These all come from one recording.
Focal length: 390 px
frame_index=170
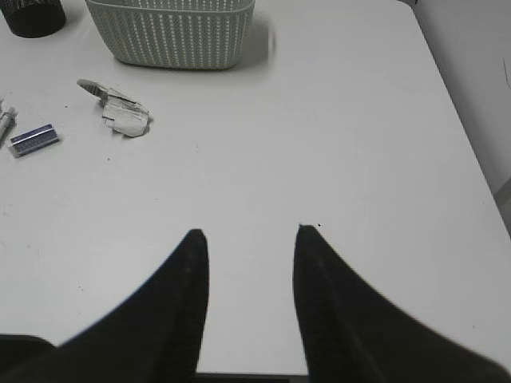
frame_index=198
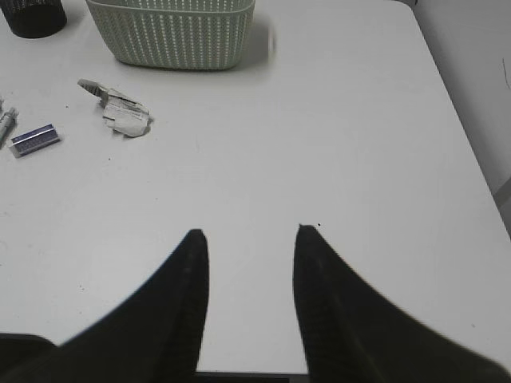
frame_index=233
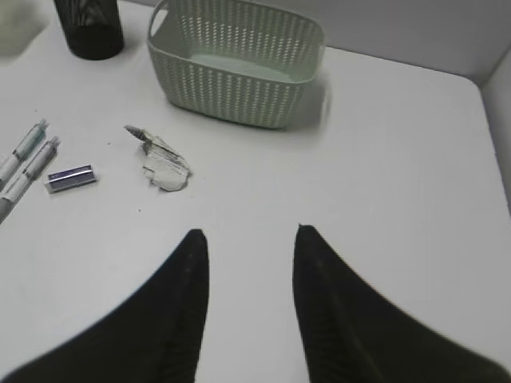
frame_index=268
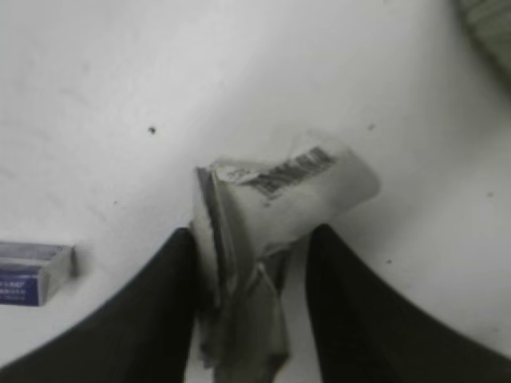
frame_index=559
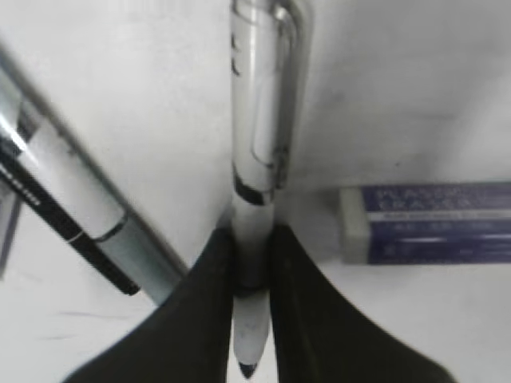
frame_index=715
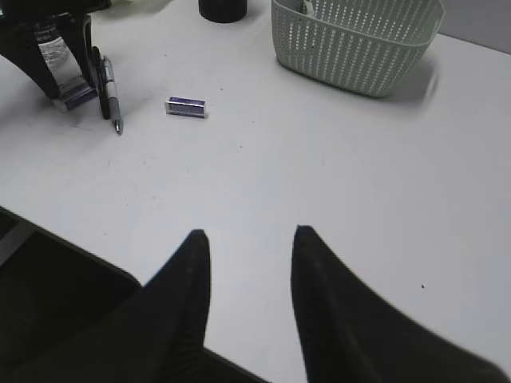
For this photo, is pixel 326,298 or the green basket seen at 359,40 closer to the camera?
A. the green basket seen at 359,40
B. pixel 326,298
B.
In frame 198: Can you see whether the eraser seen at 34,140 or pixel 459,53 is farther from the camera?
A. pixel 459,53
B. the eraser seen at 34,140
A.
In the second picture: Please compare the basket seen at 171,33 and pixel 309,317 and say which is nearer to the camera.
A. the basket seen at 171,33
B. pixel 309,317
B.
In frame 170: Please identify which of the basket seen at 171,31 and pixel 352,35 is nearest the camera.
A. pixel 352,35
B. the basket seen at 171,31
B.
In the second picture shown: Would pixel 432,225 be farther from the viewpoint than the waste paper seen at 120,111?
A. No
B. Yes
A.
